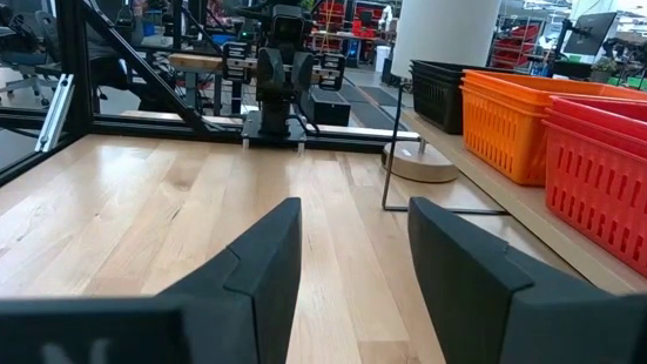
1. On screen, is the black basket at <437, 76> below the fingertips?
no
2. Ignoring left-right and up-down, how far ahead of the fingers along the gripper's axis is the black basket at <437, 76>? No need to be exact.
335 millimeters
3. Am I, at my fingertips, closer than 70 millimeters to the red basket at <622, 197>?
no
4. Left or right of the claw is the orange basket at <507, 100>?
right
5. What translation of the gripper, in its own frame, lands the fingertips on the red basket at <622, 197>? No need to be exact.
141 millimeters to the right / 33 millimeters down / 76 millimeters forward
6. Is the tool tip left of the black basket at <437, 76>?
yes
